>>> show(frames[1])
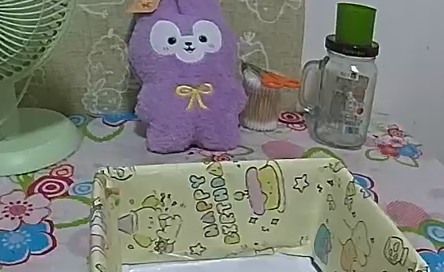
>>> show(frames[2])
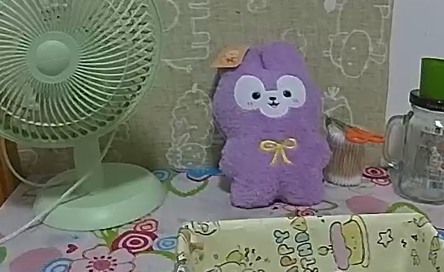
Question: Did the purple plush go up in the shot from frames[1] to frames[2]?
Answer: no

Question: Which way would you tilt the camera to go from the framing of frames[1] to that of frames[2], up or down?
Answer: up

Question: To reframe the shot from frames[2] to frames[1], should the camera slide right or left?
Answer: right

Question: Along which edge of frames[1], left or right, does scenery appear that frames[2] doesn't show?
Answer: right

